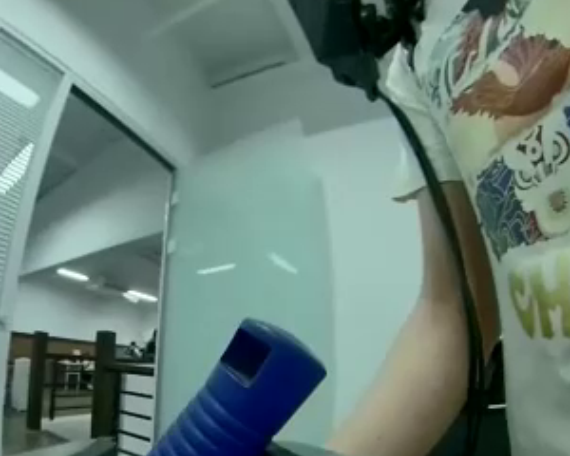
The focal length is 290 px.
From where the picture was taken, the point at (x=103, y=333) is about 2.20 meters away.
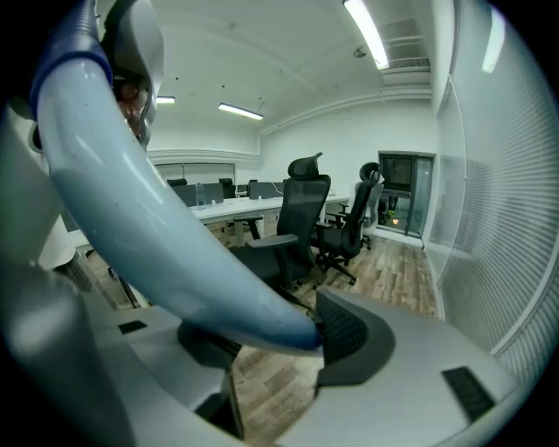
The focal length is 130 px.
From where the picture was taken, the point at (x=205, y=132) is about 3.18 meters away.
